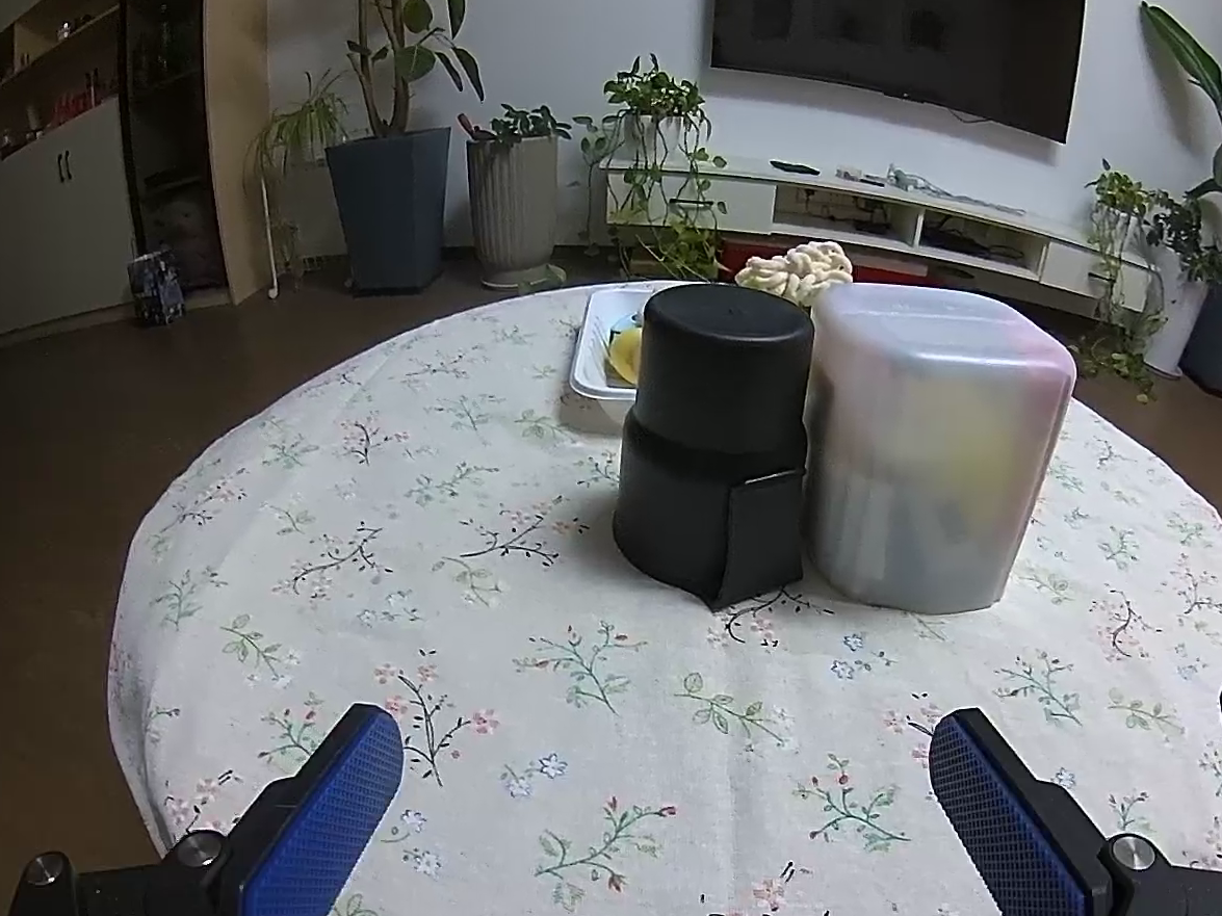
**what length is the black canister**
close to 13.4 cm

**Determine the physical width of the black canister.**
I'd estimate 7.5 cm.

**Give me the depth of the translucent plastic container @ 936,408.**
It's roughly 21.7 cm from the lens.

